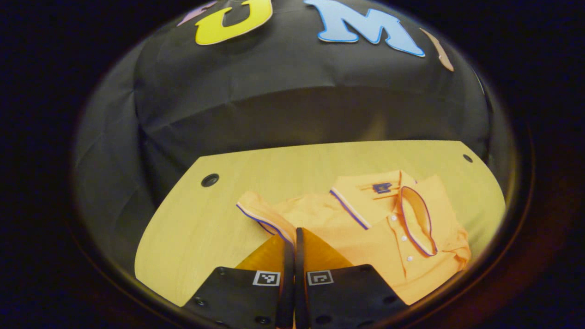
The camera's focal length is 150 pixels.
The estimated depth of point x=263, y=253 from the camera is 92 millimeters.
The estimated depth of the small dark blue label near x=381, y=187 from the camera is 250 millimeters.
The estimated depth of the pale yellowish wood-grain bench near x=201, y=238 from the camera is 203 millimeters.
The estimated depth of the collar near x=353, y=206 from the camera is 230 millimeters.
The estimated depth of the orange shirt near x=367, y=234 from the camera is 182 millimeters.
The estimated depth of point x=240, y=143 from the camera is 490 millimeters.
